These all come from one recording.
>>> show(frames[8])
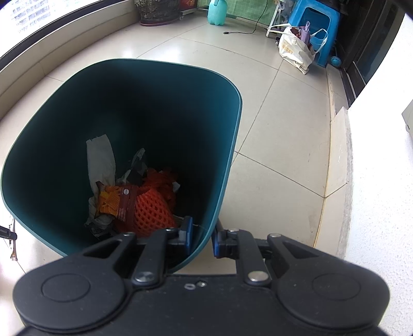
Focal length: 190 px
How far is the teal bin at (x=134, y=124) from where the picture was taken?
It's about 273 mm away.
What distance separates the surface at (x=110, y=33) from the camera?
That's 843 mm.
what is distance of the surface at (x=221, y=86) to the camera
172 mm, roughly.
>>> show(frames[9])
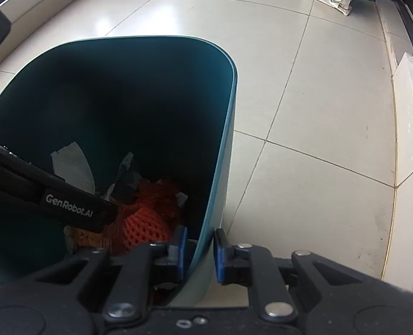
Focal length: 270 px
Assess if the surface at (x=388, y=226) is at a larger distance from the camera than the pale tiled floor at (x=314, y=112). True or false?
False.
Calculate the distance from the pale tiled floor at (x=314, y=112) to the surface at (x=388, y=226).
Around 272 mm.
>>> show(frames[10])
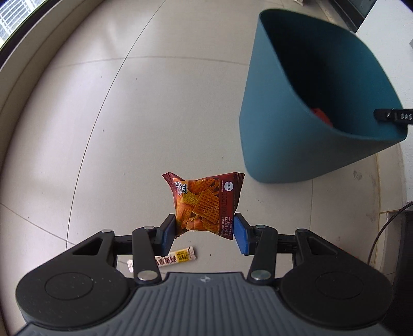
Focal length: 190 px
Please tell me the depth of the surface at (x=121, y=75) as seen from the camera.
Maybe 487 mm.
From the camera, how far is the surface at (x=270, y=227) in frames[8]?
404 mm.
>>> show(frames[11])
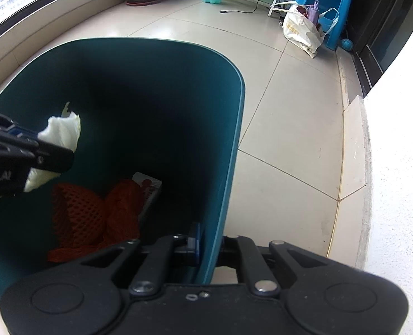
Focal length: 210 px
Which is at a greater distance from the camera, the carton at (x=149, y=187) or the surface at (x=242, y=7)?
The surface at (x=242, y=7) is further.
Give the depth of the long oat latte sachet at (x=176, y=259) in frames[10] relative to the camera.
I'd say 367 mm.
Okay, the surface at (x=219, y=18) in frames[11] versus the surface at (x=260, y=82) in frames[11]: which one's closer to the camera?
The surface at (x=260, y=82) in frames[11] is in front.
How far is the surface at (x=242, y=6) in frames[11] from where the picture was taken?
It's roughly 1014 mm from the lens.
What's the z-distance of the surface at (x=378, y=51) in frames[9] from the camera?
Roughly 634 mm from the viewpoint.
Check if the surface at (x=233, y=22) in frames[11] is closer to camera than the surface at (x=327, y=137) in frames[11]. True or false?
False.
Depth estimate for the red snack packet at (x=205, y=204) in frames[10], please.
132 mm from the camera.
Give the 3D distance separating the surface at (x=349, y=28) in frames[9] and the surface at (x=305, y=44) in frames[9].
236 mm
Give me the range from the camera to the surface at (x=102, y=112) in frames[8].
239 mm.
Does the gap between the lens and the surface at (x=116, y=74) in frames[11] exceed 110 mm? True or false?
True.
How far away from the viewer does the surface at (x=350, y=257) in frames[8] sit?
Somewhere near 258 mm.
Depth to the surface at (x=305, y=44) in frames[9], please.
Maybe 643 mm.
